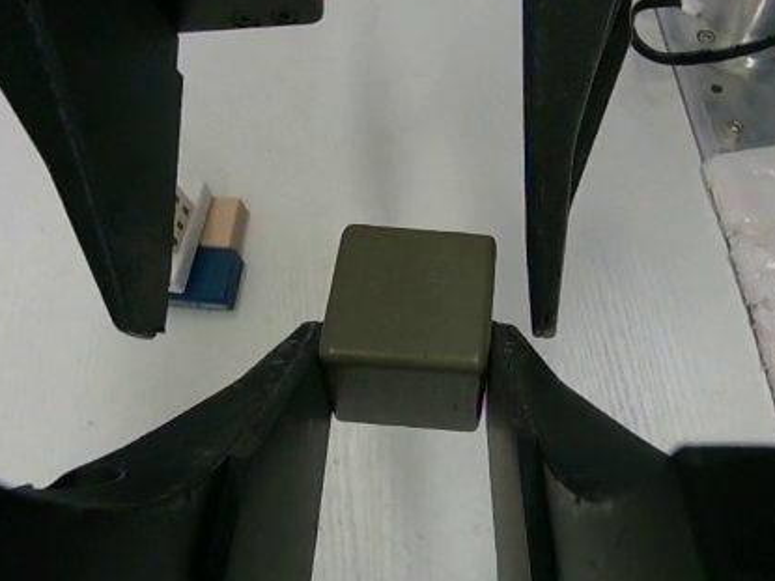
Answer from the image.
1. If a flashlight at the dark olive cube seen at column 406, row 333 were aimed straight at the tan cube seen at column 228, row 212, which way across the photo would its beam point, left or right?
left
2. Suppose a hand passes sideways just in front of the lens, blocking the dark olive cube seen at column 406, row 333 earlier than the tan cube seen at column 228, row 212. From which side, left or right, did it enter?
right
